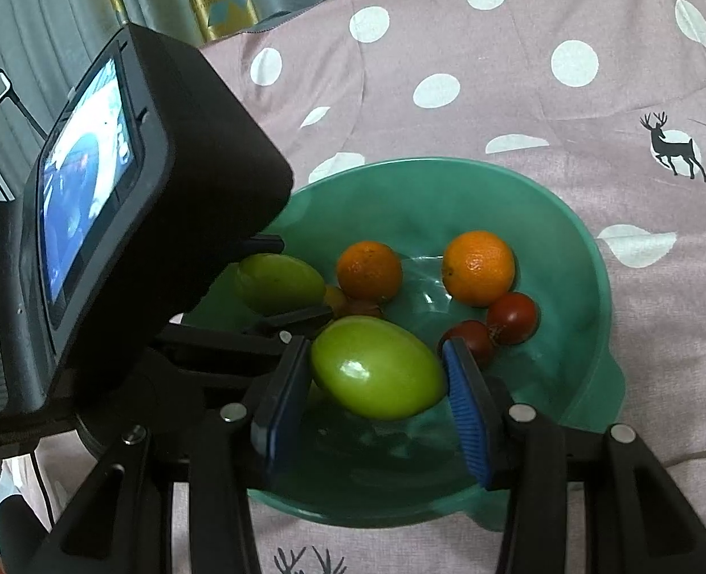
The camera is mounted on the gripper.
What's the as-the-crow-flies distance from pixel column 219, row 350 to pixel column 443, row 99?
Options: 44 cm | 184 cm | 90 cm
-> 44 cm
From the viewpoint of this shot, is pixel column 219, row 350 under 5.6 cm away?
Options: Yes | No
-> No
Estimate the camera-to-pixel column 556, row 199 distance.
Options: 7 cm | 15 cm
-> 15 cm
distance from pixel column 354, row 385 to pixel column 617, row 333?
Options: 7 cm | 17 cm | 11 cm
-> 17 cm
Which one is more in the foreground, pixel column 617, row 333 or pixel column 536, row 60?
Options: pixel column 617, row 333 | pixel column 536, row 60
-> pixel column 617, row 333
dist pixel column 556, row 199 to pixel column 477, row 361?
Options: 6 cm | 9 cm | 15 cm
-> 9 cm
